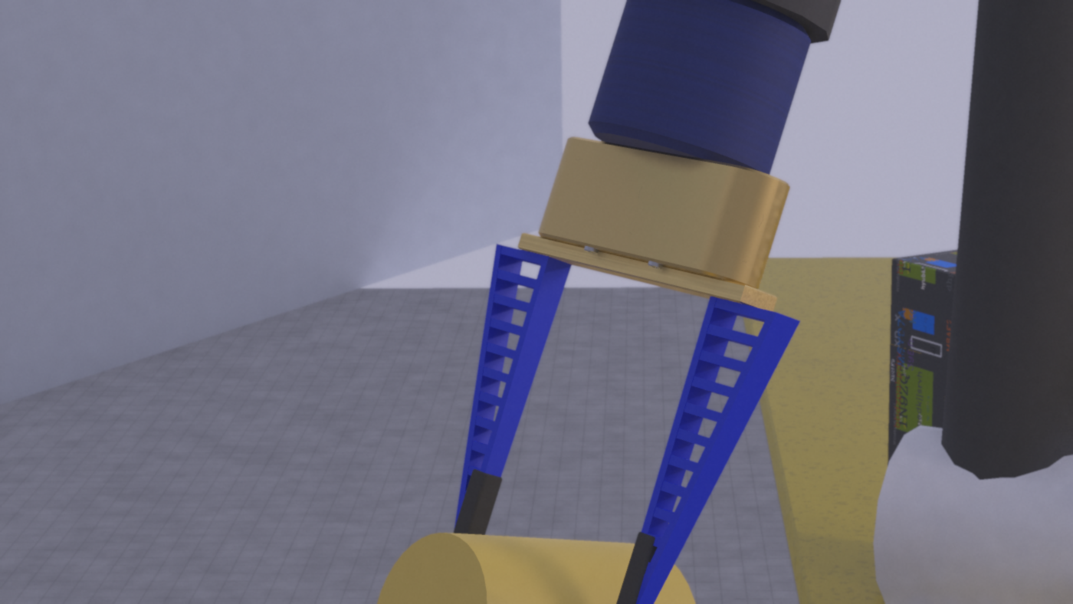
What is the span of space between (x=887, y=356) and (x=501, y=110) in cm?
416.2

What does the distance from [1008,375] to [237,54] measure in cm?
408.7

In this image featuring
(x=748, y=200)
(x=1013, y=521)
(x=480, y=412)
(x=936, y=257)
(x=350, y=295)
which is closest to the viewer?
(x=748, y=200)

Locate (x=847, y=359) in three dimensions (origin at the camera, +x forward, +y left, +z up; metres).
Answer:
(1.976, -0.264, -0.048)

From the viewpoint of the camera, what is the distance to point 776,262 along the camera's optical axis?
2.387 m

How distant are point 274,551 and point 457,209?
2.395m

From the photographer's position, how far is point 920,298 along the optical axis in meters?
1.363

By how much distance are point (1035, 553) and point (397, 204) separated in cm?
462.0

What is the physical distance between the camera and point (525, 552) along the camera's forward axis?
759mm

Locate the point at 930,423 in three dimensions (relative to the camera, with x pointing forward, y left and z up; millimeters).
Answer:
(1368, -232, -71)

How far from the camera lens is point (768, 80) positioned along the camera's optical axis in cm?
76.1

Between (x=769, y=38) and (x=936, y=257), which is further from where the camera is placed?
(x=936, y=257)

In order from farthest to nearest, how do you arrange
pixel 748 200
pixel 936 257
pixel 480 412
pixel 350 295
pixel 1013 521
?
1. pixel 350 295
2. pixel 936 257
3. pixel 1013 521
4. pixel 480 412
5. pixel 748 200

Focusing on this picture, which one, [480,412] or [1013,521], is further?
[1013,521]

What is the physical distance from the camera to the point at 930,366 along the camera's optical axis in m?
1.362

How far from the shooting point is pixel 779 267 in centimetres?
236.3

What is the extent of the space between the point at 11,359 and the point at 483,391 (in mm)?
3878

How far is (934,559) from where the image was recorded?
3.819ft

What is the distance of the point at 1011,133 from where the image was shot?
1148mm

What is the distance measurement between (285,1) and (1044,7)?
4.206 meters

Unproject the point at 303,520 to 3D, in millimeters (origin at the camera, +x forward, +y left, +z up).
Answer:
(3801, 380, -356)

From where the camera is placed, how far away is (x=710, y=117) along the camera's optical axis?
2.473 ft
